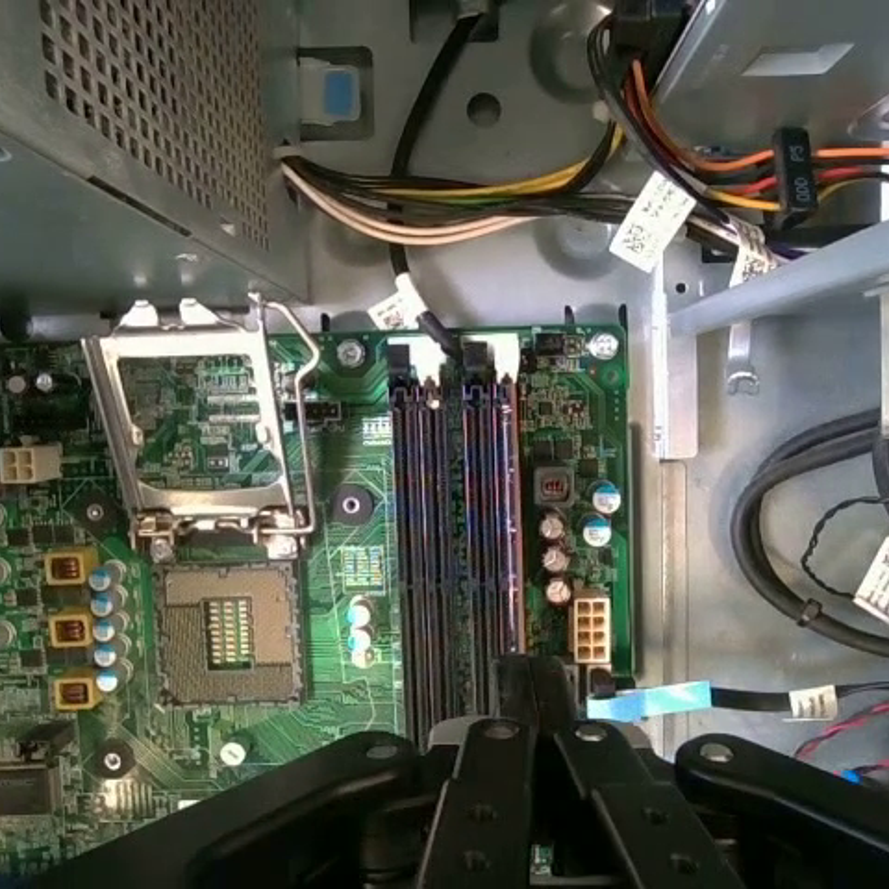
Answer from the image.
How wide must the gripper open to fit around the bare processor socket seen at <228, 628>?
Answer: 4.0cm.
